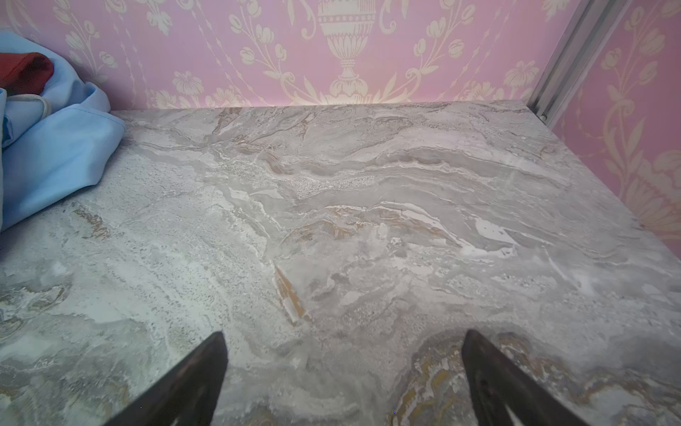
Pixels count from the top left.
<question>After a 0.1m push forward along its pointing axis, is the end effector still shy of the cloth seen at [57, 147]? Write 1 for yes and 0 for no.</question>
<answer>1</answer>
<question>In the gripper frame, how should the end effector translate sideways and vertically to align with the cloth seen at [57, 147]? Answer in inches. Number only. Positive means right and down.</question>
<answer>(-12.5, -0.9)</answer>
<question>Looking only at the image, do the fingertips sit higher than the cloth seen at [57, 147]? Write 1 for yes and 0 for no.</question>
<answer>0</answer>
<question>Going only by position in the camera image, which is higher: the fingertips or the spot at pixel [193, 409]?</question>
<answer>the fingertips</answer>
